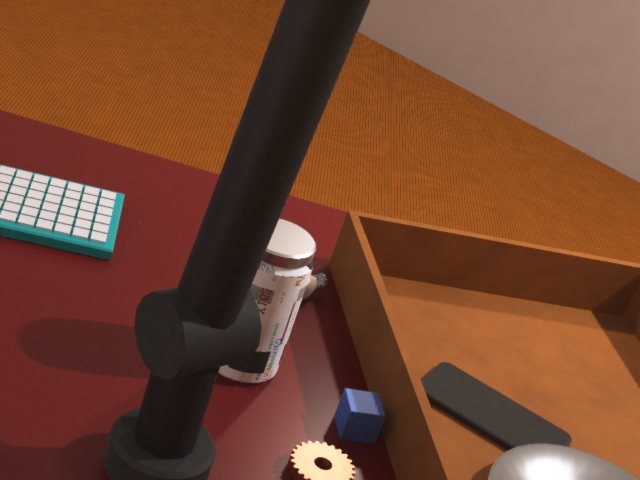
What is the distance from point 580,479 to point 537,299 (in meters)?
0.344

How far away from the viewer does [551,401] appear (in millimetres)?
1233

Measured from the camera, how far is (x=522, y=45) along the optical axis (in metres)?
4.591

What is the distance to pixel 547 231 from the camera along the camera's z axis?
3.800 m

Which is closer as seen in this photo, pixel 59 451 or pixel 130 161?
pixel 59 451

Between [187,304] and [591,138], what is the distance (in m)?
3.864

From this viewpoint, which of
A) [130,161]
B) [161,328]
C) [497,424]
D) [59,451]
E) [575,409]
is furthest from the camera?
[130,161]

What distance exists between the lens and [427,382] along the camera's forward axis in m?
1.178

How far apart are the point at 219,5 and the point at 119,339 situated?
3822 millimetres

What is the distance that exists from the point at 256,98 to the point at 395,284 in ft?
2.003

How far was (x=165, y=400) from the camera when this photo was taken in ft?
2.955

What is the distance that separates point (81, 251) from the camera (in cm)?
120.9

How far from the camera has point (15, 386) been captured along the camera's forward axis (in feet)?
3.288

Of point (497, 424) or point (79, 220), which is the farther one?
point (79, 220)

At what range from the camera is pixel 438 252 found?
4.448 feet

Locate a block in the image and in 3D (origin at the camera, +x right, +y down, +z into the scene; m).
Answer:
(359, 416), at (0.036, 0.162, 1.062)

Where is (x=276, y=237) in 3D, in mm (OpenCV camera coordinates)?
(-40, -2, 1055)

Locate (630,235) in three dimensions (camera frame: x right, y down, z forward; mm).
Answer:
(1068, -15, 3977)
